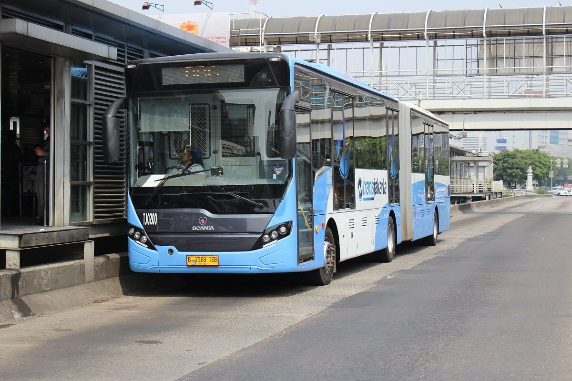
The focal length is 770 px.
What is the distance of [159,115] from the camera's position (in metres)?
11.1

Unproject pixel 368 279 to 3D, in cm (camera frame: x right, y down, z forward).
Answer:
(143, 154, 1336)

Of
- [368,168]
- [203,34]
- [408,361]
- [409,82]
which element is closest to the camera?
[408,361]

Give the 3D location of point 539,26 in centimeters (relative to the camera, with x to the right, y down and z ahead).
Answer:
(1288, -831, 3906)

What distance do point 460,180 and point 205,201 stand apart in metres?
71.0

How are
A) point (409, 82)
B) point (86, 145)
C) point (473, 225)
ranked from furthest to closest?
point (409, 82) → point (473, 225) → point (86, 145)

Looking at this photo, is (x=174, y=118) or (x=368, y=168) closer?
(x=174, y=118)

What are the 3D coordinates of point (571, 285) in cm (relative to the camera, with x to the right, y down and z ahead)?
(458, 152, 1234)

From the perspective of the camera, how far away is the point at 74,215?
12023mm

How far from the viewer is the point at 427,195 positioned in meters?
20.0

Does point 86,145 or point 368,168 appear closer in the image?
point 86,145

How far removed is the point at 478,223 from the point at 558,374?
28104 millimetres

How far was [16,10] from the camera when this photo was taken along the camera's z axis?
10859 millimetres

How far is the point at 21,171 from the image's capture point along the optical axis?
50.6 feet

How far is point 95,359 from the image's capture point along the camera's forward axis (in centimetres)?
712

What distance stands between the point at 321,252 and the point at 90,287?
3.48 m

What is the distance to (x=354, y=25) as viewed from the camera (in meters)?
41.4

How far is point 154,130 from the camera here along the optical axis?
11133 mm

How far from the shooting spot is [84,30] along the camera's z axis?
40.4 feet

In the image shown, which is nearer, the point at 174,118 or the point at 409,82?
the point at 174,118

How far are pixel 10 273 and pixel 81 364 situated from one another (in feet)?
10.2

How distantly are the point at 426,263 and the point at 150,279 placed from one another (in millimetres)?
6136

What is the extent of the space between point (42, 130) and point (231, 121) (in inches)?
389
